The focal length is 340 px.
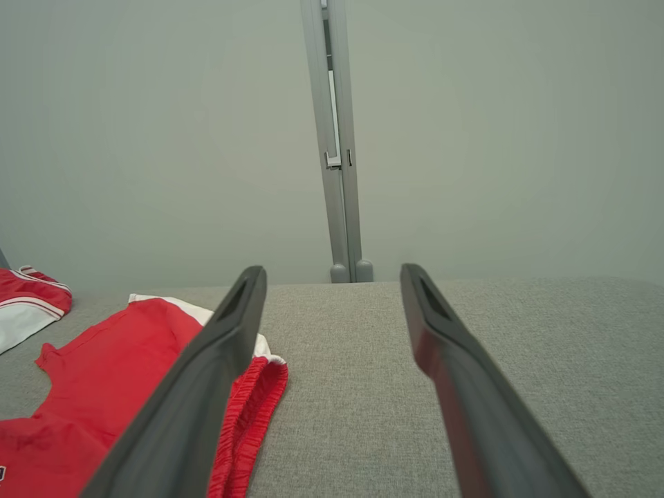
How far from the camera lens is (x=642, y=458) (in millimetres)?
211

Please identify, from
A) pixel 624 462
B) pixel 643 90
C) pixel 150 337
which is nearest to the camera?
pixel 624 462

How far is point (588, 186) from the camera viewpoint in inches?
23.07

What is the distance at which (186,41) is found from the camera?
1.848 feet

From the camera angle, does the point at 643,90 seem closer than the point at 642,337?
No

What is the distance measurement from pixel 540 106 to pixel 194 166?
2.008 feet

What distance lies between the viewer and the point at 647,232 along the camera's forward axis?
1.995 feet

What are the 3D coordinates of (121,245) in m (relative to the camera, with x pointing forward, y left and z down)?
(0.741, 0.469, -0.007)

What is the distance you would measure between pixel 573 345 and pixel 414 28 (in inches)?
19.00

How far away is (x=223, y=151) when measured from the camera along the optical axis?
64.1 centimetres

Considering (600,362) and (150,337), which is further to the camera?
(150,337)

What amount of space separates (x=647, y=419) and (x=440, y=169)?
1.499ft

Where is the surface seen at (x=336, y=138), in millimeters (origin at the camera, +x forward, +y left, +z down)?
(597, -8, -193)

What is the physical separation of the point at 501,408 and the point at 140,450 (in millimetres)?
65

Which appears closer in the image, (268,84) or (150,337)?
(150,337)

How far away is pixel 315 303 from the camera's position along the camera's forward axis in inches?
15.63

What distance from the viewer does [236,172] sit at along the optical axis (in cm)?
65.8

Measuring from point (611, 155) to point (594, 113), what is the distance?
78mm

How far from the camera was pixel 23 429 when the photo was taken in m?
0.234

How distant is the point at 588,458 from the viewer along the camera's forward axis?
0.702 ft

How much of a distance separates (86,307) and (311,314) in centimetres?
31.2

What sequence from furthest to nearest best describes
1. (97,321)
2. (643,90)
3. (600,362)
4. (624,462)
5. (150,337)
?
(643,90)
(97,321)
(150,337)
(600,362)
(624,462)

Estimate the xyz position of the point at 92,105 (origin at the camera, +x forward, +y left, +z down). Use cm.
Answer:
(61.5, 45.1, -27.1)
